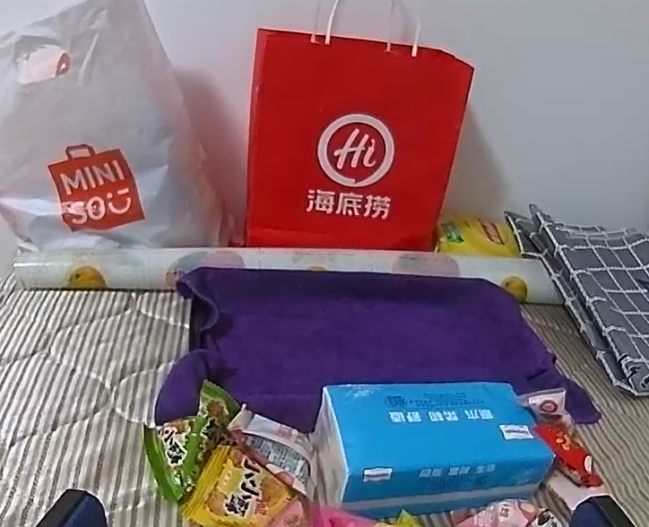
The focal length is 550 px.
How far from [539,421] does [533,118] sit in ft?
1.640

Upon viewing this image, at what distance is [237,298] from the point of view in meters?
0.571

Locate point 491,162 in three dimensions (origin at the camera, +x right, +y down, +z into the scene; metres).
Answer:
(0.237, -0.149, 0.760)

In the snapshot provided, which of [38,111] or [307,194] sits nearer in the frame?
[38,111]

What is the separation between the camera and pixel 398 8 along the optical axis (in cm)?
63.9

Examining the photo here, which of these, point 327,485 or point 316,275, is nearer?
point 327,485

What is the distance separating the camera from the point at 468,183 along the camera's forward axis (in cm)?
77.2

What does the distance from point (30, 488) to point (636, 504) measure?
484 mm

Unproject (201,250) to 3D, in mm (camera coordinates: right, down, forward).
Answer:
(-133, -16, 590)

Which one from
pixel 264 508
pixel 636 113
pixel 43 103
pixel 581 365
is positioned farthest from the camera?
pixel 636 113

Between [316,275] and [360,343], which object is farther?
[316,275]

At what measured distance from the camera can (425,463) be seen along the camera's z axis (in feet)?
1.094

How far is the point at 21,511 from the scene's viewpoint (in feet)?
1.025

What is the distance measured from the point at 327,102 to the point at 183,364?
0.320 meters

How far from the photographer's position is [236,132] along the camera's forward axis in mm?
690

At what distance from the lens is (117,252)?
56.5 centimetres

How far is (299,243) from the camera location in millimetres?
655

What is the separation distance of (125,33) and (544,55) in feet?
1.765

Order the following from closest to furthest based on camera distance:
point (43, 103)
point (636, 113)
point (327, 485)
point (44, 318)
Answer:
point (327, 485), point (43, 103), point (44, 318), point (636, 113)

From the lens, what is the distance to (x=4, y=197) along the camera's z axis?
1.776 feet

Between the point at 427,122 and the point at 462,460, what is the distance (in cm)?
38.8

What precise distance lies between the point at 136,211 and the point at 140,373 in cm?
18.6

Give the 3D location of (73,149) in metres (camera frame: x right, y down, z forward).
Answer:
(-0.255, -0.123, 0.518)
